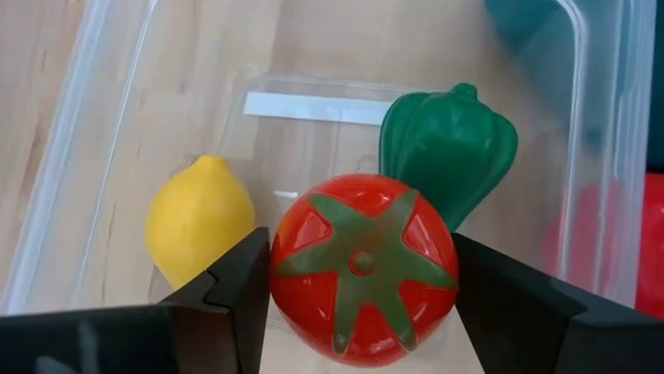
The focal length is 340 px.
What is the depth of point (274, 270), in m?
0.09
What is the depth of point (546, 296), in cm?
6.7
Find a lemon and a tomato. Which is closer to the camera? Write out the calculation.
Lemon: pixel (199, 221), depth ≈ 13.0 cm
Tomato: pixel (365, 266), depth ≈ 8.2 cm
Compare the depths: 8.2 < 13.0
Closer to the camera: tomato
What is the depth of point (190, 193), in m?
0.13
